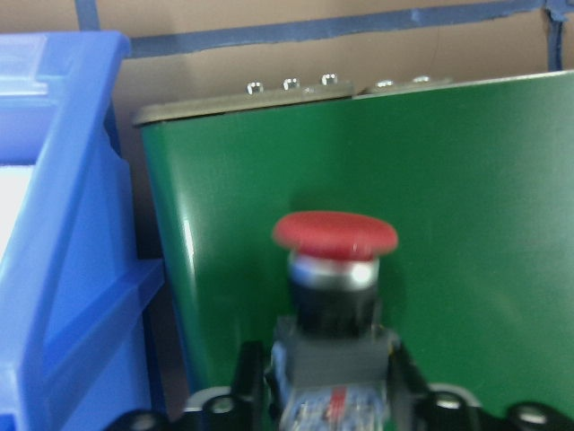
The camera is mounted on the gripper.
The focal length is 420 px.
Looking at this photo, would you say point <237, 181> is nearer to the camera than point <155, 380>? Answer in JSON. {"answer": true}
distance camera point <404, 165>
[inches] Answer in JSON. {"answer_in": 6.3}
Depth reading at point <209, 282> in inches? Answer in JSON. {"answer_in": 6.2}
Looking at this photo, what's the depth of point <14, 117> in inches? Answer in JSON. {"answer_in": 5.9}
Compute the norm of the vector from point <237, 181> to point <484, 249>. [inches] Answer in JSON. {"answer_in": 4.0}
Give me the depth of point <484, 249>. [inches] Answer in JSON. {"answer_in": 6.6}
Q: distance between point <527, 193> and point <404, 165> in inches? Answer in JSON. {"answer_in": 2.1}
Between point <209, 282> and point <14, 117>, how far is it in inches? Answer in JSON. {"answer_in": 3.6}
